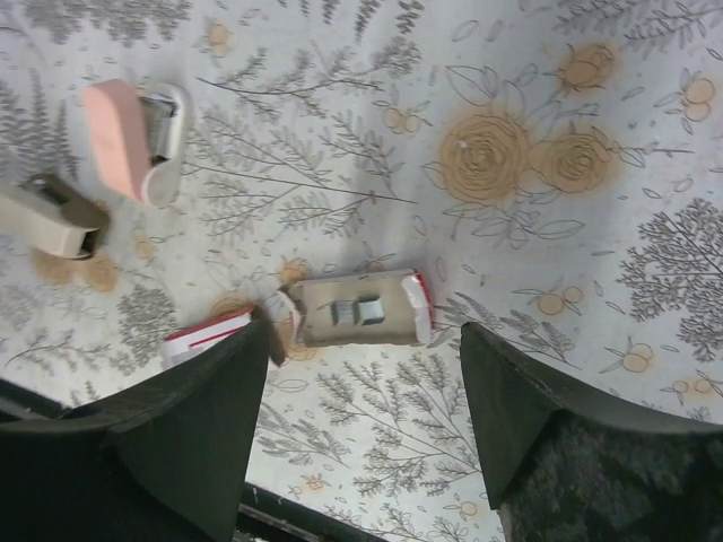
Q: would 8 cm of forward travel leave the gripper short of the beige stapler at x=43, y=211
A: yes
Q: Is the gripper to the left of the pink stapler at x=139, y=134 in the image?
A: no
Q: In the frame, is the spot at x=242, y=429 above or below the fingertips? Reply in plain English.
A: The spot at x=242, y=429 appears below the fingertips in the frame.
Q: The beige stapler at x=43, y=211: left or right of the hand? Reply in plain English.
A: To grasp the beige stapler at x=43, y=211, the jaws have to slide left.
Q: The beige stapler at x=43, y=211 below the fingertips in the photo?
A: No.
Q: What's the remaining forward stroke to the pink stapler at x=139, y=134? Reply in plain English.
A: The approach-axis offset between the TCP and the pink stapler at x=139, y=134 is 113 mm.
